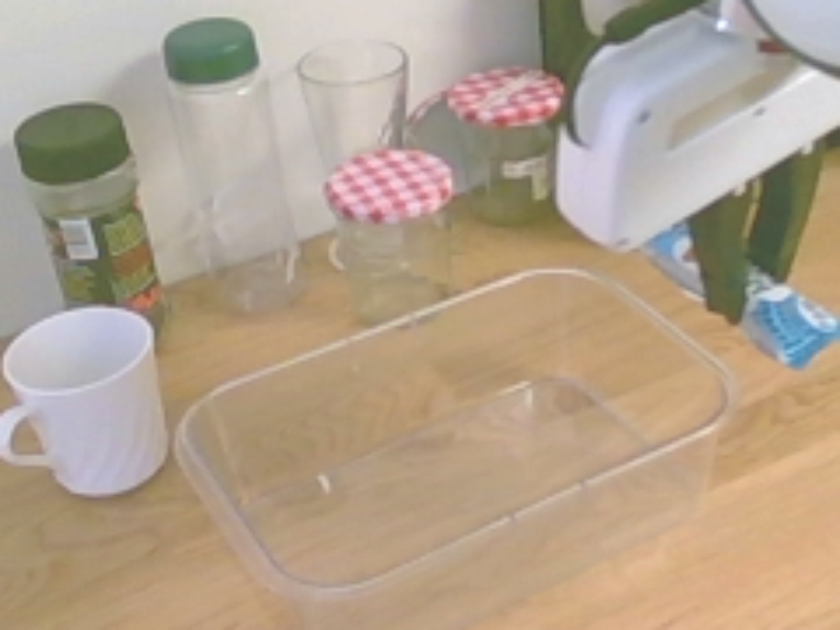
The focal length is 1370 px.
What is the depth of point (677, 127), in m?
0.52
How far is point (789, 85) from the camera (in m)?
0.55
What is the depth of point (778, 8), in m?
0.38
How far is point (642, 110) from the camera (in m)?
0.50
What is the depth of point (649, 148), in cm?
51.3
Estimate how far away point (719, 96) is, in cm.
52.6
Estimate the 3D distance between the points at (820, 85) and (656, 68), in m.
0.10
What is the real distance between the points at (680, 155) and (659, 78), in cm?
4.0
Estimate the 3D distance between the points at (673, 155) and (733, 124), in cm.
3.1
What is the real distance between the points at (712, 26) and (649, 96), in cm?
4.4
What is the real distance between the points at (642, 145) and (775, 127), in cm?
7.8
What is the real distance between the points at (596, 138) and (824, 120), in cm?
11.9
